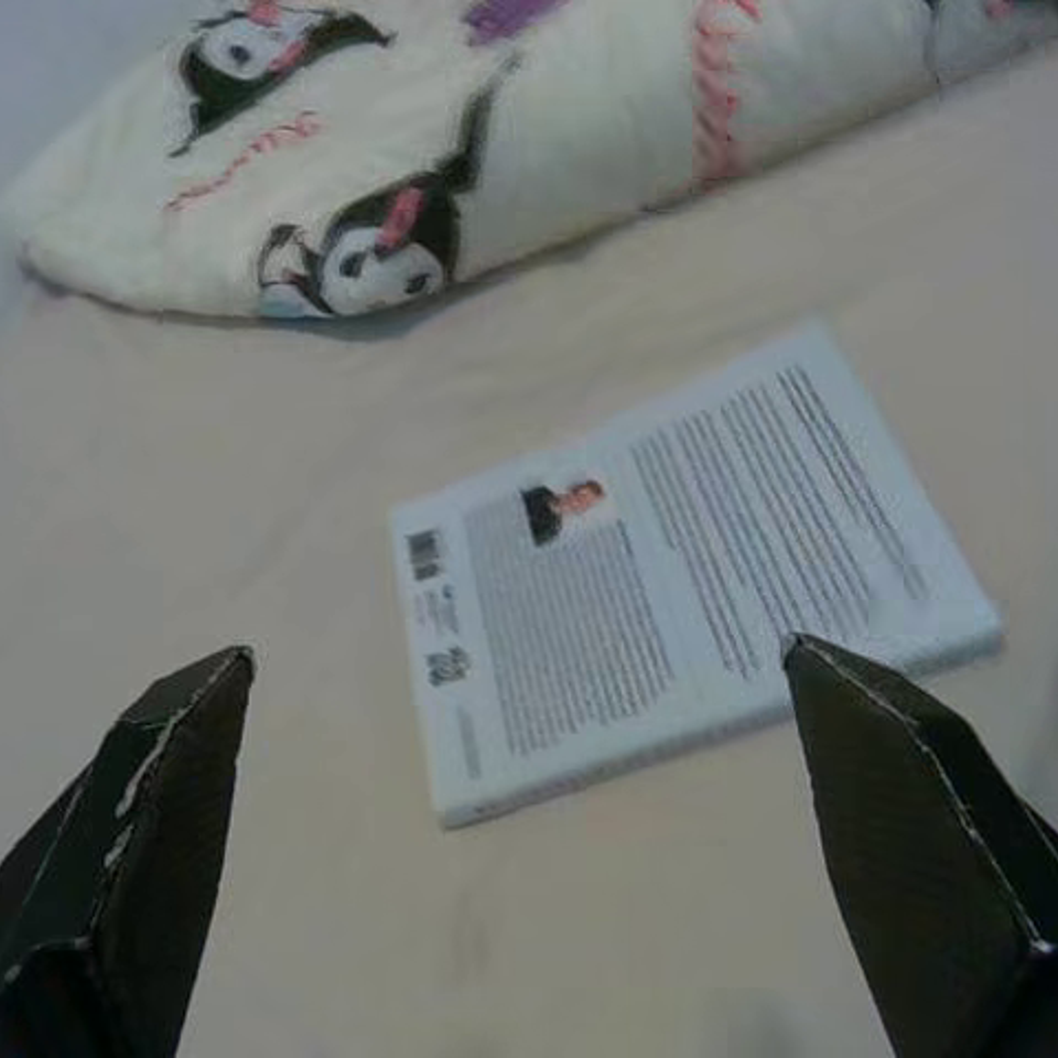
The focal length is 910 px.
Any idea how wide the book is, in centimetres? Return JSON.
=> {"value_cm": 20.1}
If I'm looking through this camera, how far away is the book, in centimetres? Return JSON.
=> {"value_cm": 34.0}
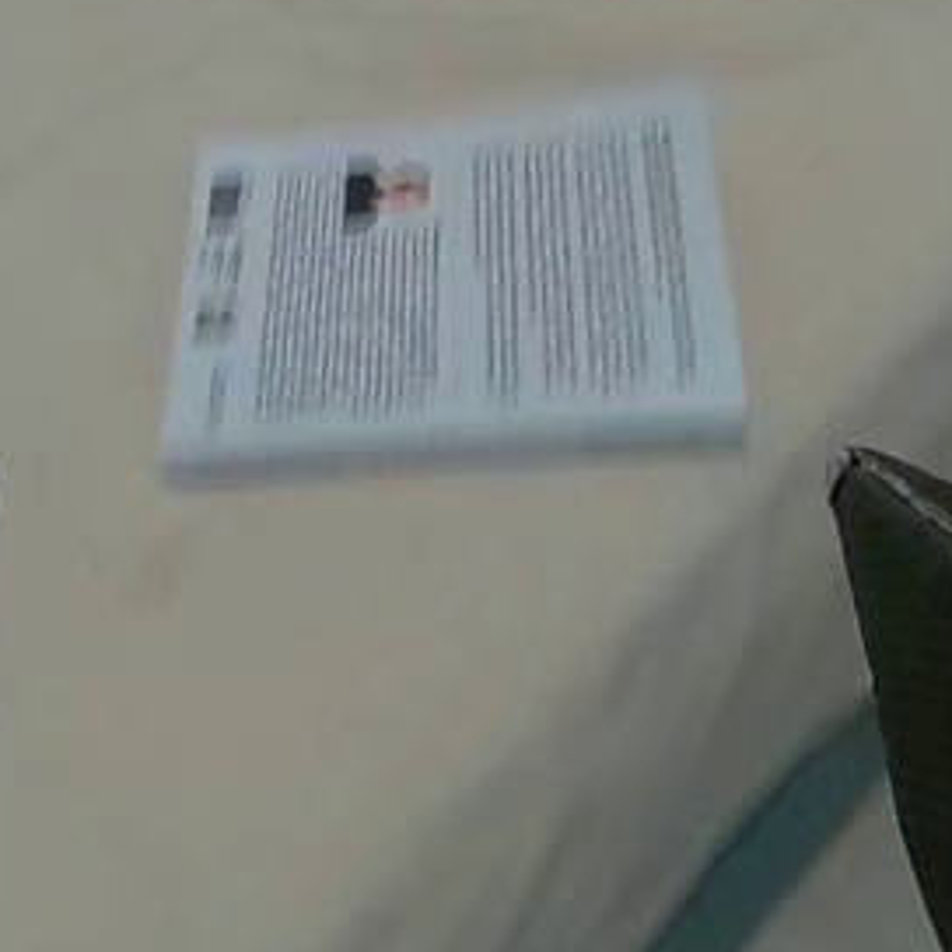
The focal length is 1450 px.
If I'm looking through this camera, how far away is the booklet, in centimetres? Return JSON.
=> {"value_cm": 52.4}
